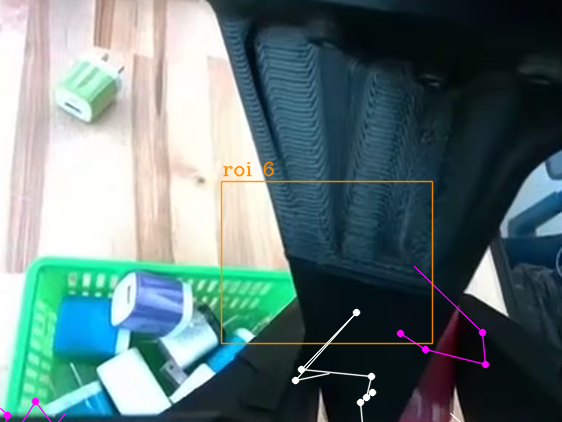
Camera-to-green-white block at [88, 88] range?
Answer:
Roughly 33.0 cm
